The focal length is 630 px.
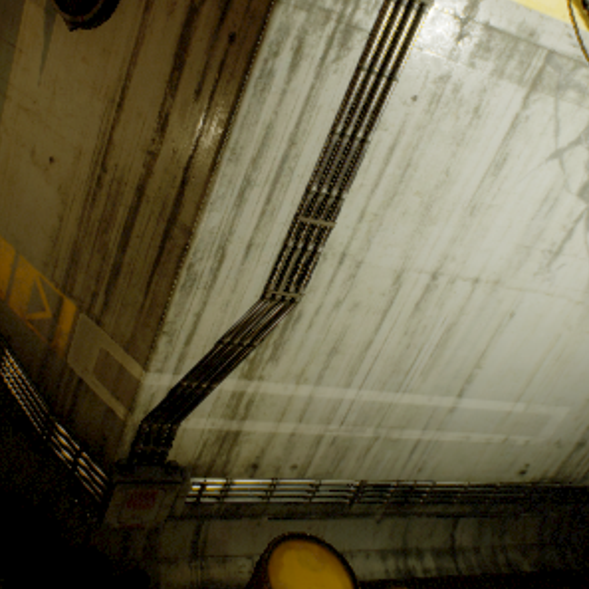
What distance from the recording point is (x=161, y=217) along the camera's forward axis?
4.41m

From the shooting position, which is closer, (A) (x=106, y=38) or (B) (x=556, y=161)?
(A) (x=106, y=38)

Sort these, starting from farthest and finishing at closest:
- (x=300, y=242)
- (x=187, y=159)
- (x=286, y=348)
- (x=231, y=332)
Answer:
(x=286, y=348)
(x=231, y=332)
(x=300, y=242)
(x=187, y=159)

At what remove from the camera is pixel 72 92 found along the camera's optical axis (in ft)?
15.2

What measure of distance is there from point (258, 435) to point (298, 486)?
2.86 ft

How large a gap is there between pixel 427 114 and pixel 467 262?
1441mm

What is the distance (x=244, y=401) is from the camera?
17.6 ft

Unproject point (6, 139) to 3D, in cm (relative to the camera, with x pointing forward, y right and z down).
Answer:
(522, -249, -134)

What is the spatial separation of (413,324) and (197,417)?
1.94m

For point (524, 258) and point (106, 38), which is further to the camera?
point (524, 258)

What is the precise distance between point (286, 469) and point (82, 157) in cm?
331

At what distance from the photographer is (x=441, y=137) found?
4445 millimetres

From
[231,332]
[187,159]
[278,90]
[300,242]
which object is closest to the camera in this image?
[278,90]

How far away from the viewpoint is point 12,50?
4.92 m

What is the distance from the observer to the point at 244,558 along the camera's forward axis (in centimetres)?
634

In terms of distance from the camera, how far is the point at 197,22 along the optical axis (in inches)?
152

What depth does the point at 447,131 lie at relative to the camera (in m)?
4.43

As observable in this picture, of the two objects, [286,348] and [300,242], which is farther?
[286,348]

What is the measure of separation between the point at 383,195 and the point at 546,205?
4.87 feet

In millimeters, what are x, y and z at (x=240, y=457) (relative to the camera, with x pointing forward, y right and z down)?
(5758, -483, 1369)

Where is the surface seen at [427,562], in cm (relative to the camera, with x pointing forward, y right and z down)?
(727, 138, 276)

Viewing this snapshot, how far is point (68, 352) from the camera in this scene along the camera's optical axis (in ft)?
17.6

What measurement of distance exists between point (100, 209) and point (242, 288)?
1265mm
